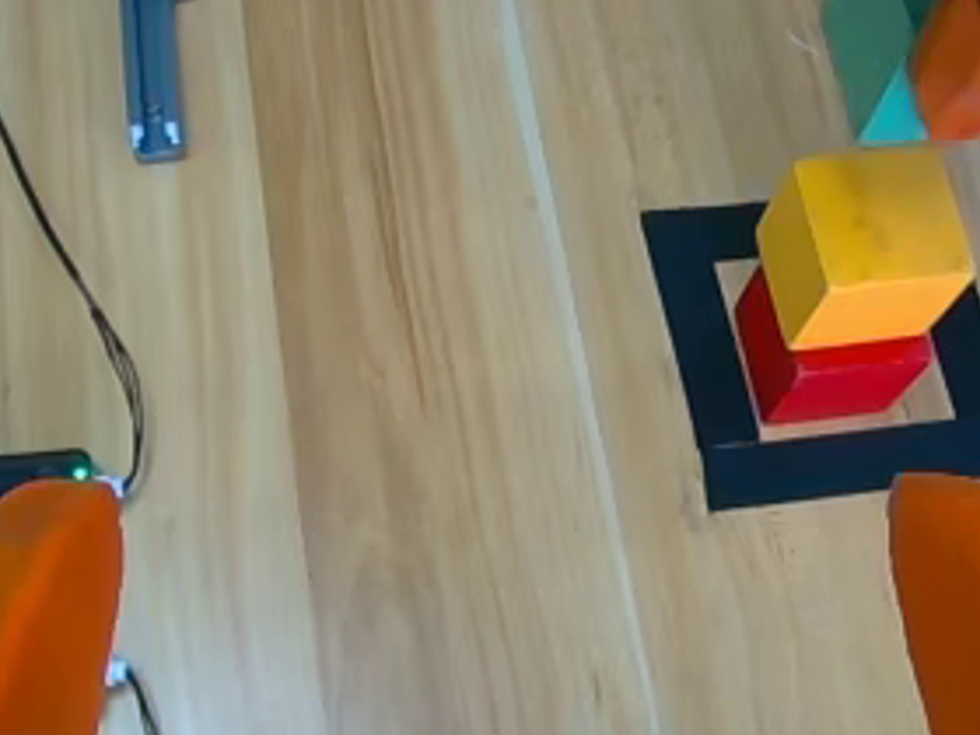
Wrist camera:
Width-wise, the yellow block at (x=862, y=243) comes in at 5.2 cm.
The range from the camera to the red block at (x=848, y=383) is 39.2 cm.
